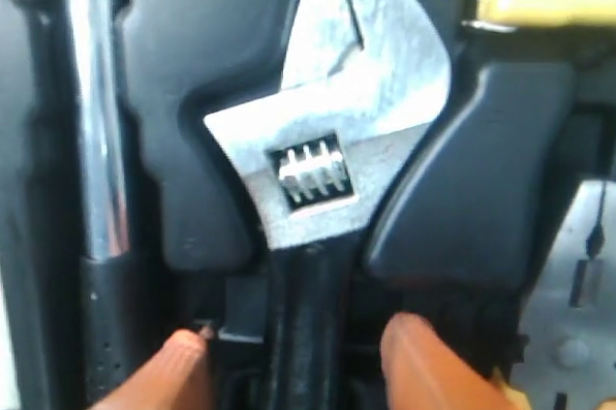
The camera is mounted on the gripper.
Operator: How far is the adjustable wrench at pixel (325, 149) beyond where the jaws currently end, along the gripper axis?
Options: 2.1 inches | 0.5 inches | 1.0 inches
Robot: 0.5 inches
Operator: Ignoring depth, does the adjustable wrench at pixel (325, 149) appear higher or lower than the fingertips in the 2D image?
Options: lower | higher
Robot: higher
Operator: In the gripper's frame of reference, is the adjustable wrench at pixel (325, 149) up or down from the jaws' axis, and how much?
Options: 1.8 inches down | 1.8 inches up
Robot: 1.8 inches up
